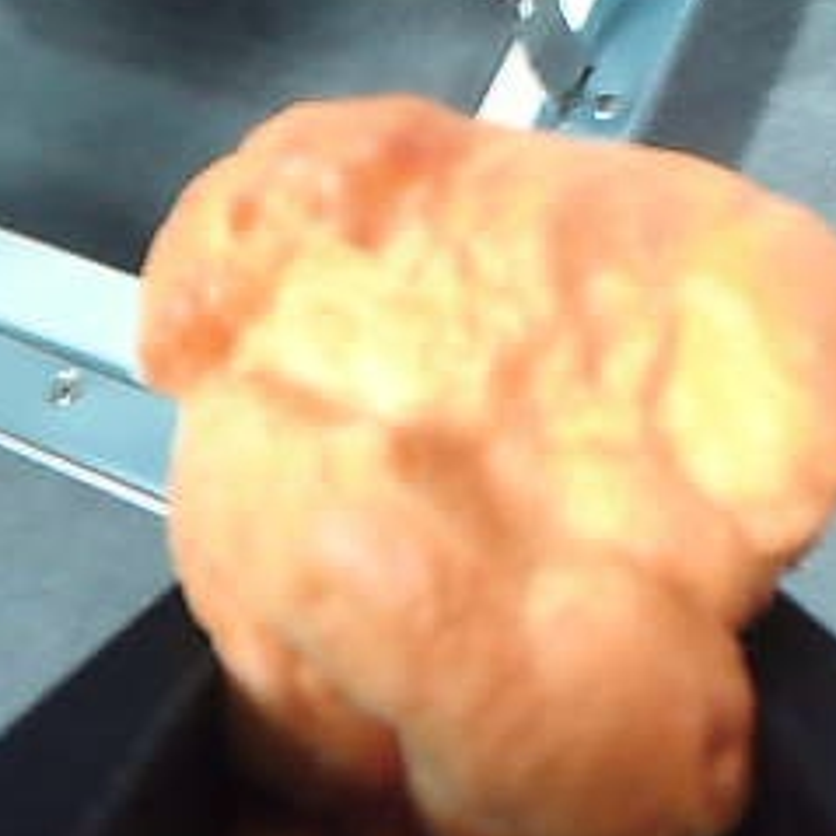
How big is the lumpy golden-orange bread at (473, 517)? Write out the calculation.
True span ≈ 4.0 cm
Opposite edges: (385, 804), (589, 146)
Span in the image = √((589 - 385)² + (804 - 146)²) = 689 px
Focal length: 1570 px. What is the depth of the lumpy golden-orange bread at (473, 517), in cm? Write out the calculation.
Depth = focal length · true span / span in the image = 1570 · 4.0 / 689 = 9.1 cm
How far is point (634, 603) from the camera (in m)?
0.08
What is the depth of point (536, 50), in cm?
30.6
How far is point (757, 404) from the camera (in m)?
0.09
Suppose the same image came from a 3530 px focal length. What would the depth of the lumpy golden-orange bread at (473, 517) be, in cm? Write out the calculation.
Depth = focal length · true span / span in the image = 3530 · 4.0 / 689 = 20.5 cm
